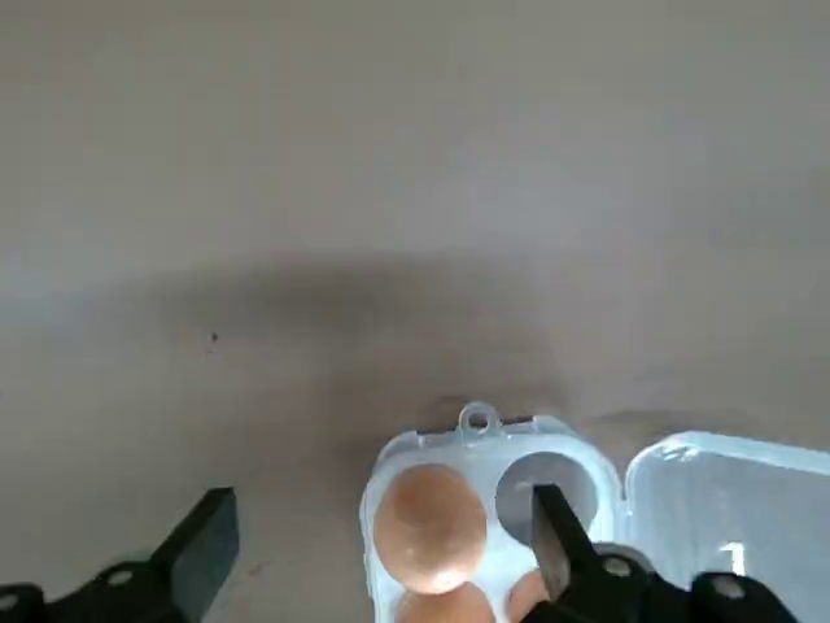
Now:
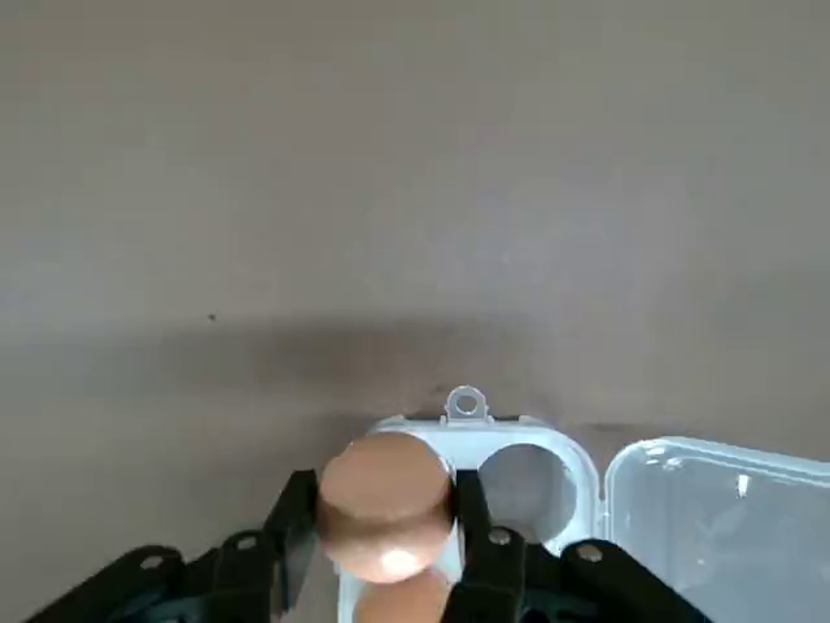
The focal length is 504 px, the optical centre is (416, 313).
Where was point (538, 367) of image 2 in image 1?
[549, 368]
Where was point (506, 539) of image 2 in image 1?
on the gripper
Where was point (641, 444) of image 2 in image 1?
[659, 445]
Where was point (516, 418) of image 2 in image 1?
[529, 419]
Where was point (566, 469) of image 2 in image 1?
[585, 472]
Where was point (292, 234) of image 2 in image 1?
[284, 255]
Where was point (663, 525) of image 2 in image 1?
[683, 516]
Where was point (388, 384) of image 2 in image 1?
[399, 399]
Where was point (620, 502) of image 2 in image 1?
[641, 500]
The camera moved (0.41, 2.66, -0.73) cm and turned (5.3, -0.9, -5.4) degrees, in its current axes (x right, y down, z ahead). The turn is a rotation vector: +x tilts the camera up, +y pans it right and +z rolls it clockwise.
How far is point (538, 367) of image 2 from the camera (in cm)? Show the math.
Same point in image 1: (549, 368)
Lens distortion: small
Without the rotation = (549, 368) rotated by (-5.3, 0.9, 5.4) degrees = (552, 429)
Shift in y = 429 − 367 = 62 px
Pixels from centre = 429 − 313 = 116 px
Depth = (focal length × move down − pixels from centre × move ahead) / shift = (504 × 2.66 − 116 × (-0.73)) / 62 = (1340.64 − (-84.68)) / 62 = 1425.32 / 62 = 23.0 cm
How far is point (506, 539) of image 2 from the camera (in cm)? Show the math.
Same point in image 1: it moves with the camera, so can't triangulate
Estimated depth ≈ 10.4 cm
